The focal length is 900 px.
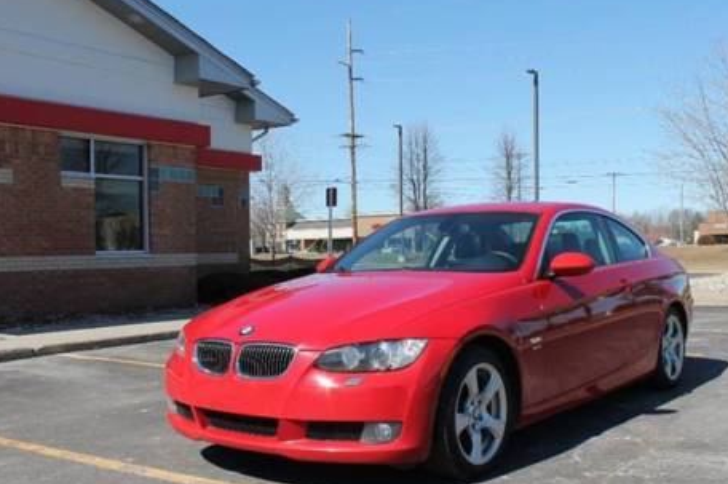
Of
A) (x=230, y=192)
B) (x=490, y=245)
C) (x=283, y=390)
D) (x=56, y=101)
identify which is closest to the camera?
(x=283, y=390)

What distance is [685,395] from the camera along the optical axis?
7.21m

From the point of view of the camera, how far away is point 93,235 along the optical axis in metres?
14.4

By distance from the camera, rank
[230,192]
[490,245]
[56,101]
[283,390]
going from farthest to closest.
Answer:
1. [230,192]
2. [56,101]
3. [490,245]
4. [283,390]

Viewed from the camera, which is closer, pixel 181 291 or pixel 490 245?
pixel 490 245

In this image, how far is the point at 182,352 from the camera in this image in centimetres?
530

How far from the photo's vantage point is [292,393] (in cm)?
453

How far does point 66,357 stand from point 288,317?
6.39m

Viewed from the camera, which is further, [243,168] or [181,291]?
[243,168]

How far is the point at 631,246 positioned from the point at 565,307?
5.81ft

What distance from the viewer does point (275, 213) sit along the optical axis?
54466 mm

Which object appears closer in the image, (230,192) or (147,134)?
(147,134)

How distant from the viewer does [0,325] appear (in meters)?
12.8

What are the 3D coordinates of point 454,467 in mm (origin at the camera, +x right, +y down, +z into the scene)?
(474, 1181, 4706)

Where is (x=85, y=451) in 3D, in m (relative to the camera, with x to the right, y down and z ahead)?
(-1.79, 1.34, 5.87)

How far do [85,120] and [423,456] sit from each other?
11.0 meters

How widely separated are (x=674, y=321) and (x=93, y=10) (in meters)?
10.8

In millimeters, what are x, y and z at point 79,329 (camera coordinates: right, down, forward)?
(-3883, 1199, 12457)

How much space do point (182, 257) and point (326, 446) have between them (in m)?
11.8

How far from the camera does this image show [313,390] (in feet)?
14.8

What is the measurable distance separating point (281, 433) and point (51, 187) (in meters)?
10.3

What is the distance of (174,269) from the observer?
15763 millimetres

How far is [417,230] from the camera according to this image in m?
6.37
